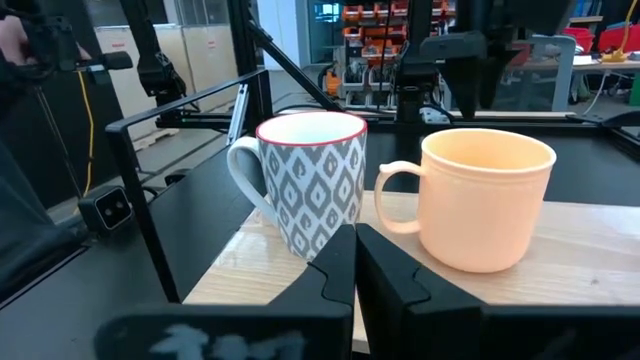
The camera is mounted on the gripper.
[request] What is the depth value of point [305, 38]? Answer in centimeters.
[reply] Roughly 493.5 cm from the viewpoint.
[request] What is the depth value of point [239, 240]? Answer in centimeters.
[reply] Roughly 29.4 cm from the viewpoint.
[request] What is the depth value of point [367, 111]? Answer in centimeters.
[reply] Roughly 77.9 cm from the viewpoint.
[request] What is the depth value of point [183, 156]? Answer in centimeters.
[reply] Roughly 292.3 cm from the viewpoint.
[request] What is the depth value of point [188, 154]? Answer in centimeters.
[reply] Roughly 289.4 cm from the viewpoint.
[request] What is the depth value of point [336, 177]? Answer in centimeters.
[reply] Roughly 22.5 cm from the viewpoint.
